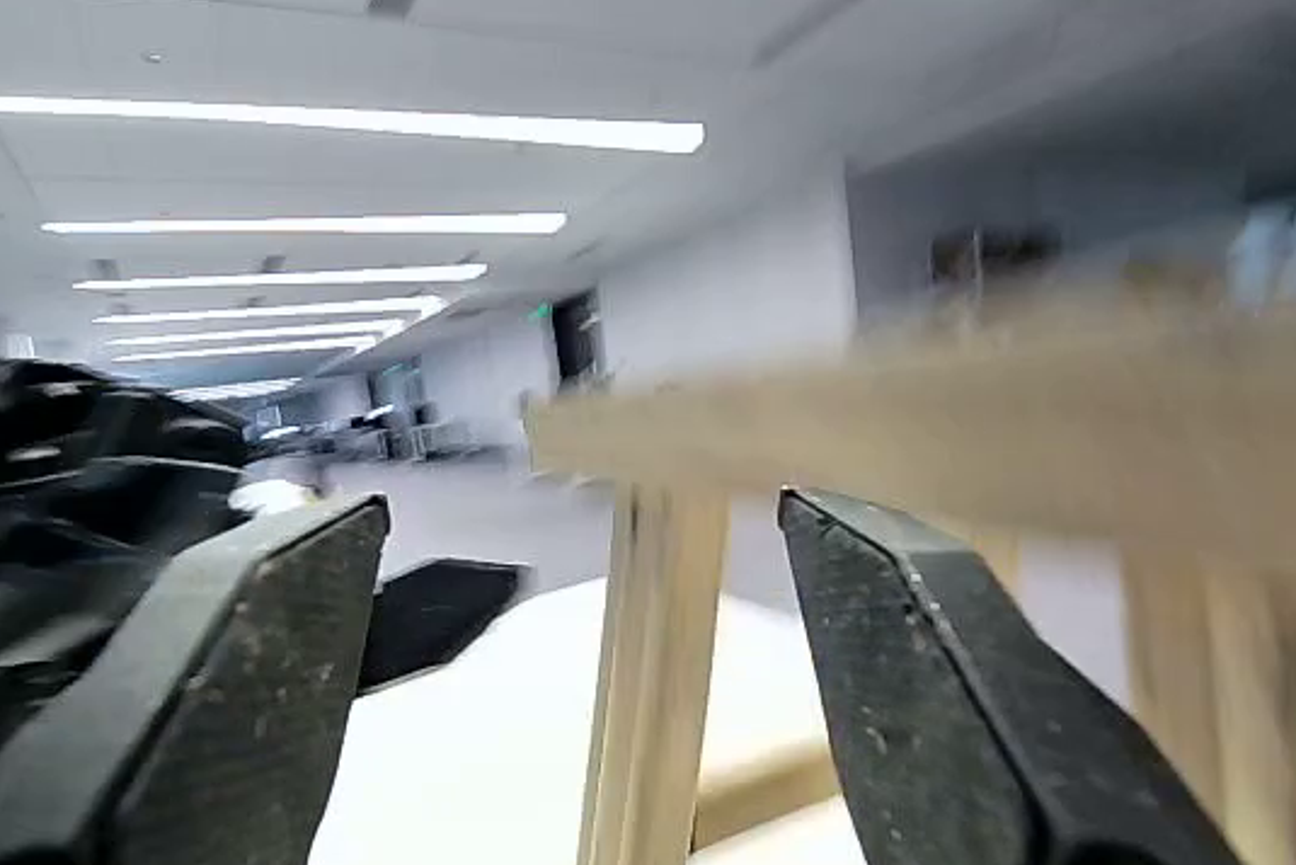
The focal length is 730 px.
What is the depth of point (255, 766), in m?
0.066
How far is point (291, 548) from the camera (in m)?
0.075
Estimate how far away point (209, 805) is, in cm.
6.0
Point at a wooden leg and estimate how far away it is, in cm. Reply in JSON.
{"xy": [669, 536], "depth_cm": 16.9}
